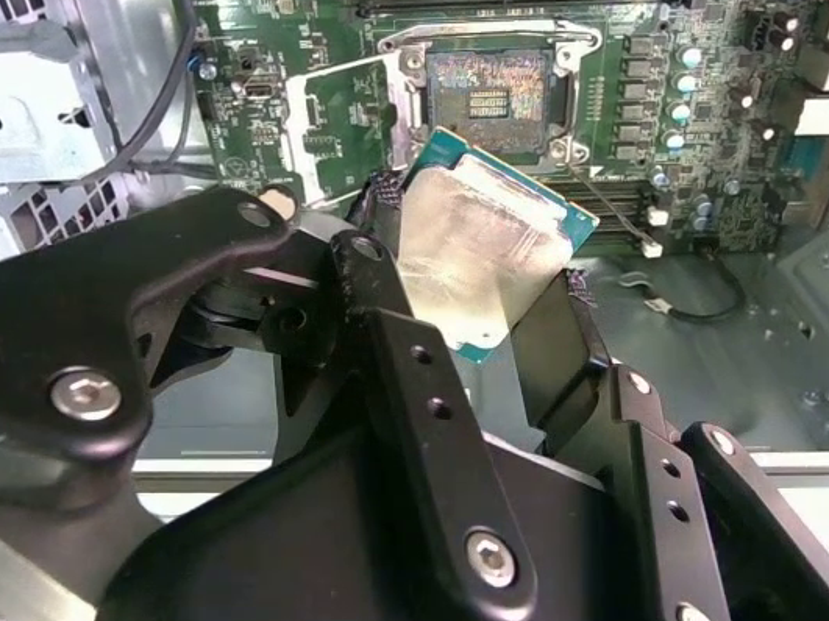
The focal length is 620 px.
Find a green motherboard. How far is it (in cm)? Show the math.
Pixel: (609, 53)
Endpoints: (197, 86), (803, 86)
Span in the image = 803 - 197 = 606 px
Real span ≈ 28.5 cm
Distance = focal length · real span / span in the image = 620 · 28.5 / 606 = 29.2 cm
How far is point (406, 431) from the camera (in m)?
0.074
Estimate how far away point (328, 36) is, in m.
0.285
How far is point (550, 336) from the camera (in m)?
0.138
